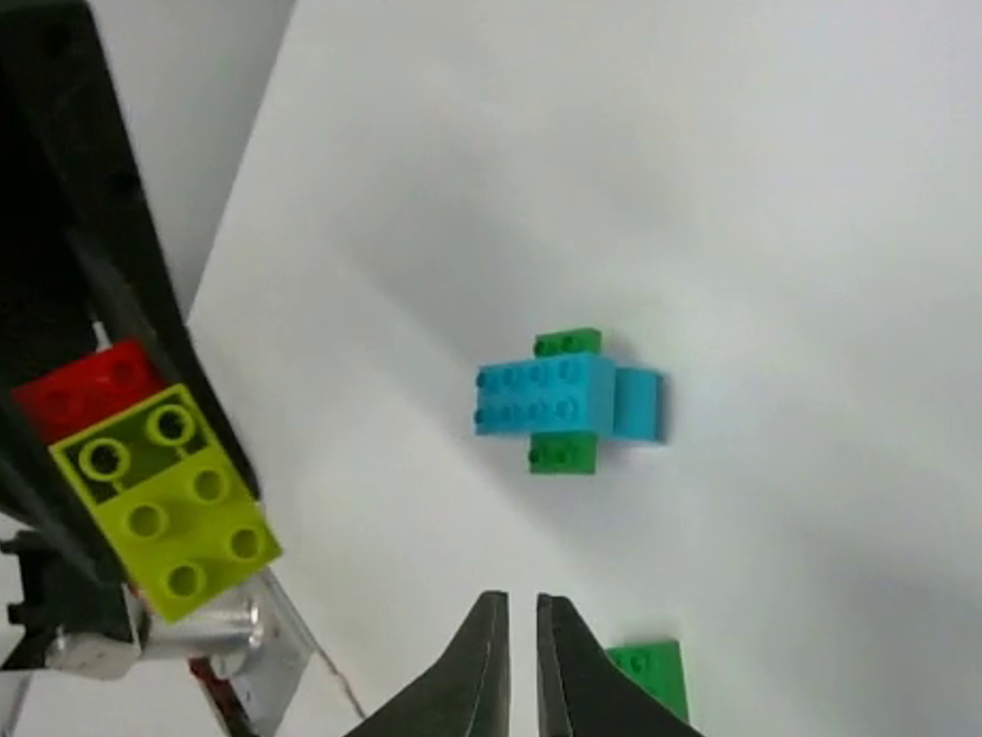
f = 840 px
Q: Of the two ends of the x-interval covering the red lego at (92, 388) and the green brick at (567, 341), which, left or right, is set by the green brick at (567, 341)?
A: right
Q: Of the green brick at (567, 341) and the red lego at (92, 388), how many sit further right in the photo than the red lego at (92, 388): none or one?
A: one
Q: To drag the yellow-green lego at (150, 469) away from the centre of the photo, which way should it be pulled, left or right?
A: left
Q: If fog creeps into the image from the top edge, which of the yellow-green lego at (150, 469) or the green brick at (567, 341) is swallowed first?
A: the green brick
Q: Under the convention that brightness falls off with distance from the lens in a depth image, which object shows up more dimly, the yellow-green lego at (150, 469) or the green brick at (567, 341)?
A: the green brick
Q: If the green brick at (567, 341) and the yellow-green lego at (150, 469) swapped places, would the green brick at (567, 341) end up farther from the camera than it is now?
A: no
